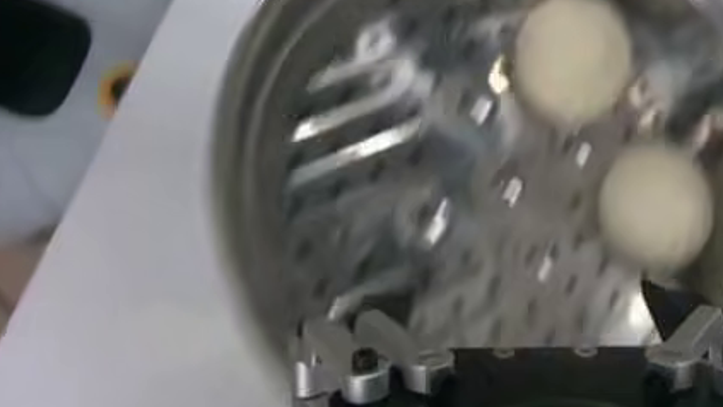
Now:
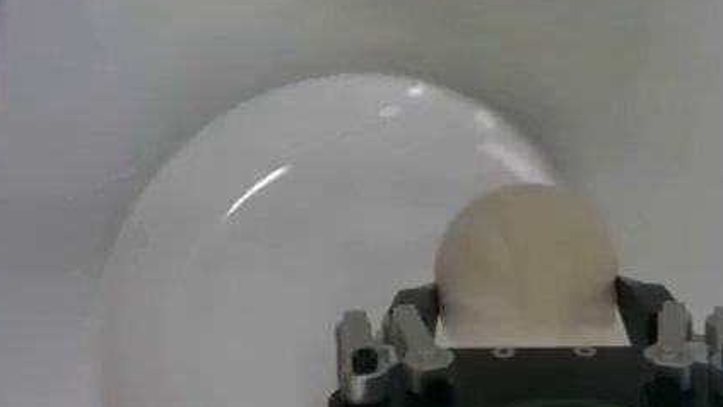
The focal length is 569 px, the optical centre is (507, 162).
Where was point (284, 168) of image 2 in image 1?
out of view
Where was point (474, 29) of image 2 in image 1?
hidden
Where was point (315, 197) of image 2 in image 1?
out of view
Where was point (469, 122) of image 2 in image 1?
out of view
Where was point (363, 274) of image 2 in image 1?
out of view
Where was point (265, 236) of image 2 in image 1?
out of view
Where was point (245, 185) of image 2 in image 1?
out of view
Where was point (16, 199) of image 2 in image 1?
out of view
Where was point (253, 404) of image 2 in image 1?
out of view
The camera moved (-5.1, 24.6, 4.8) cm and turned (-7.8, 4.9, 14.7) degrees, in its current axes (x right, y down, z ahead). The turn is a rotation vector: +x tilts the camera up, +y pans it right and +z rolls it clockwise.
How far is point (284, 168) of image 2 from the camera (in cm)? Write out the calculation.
In image 1: out of view, so can't triangulate
Estimated depth ≈ 36.8 cm
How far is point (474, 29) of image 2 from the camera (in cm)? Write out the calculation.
In image 1: hidden, so can't triangulate
Estimated depth ≈ 43.0 cm
